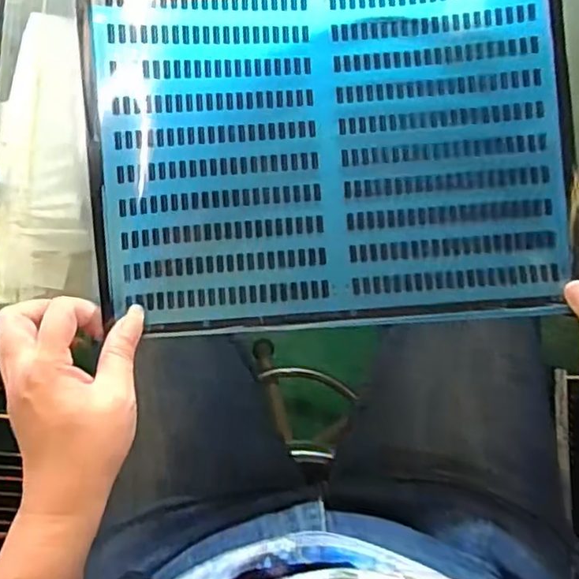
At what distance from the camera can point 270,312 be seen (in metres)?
0.414

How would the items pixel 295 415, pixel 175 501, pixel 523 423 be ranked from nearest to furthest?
pixel 175 501, pixel 523 423, pixel 295 415

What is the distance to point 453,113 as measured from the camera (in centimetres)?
40.7

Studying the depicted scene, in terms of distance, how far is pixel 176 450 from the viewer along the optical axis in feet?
1.678

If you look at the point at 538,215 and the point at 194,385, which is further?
the point at 194,385

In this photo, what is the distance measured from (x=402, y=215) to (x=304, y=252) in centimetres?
7.3

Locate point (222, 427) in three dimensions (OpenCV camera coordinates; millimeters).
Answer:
(-59, 112, 524)

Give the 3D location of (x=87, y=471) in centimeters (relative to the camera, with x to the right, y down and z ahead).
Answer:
(-11.6, 10.0, 35.4)

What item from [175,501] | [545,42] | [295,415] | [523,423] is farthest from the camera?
[295,415]

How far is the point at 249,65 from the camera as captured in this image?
15.38 inches

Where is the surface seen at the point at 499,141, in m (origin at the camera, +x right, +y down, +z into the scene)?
(0.144, -0.104, 0.406)

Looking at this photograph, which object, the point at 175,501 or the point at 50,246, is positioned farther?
the point at 175,501

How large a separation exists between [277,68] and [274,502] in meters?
0.332

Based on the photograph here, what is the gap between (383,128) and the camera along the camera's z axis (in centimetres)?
40.8

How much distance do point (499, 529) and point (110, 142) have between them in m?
0.409

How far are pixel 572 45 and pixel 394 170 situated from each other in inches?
6.29

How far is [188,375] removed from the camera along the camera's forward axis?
0.541 m

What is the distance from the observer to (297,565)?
0.422 metres

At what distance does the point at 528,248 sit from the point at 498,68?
0.412ft

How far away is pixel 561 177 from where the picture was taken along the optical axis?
0.404 metres

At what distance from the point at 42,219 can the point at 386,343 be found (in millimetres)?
325

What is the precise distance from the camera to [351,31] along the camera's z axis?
0.399m

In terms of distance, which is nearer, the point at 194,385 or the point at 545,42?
the point at 545,42
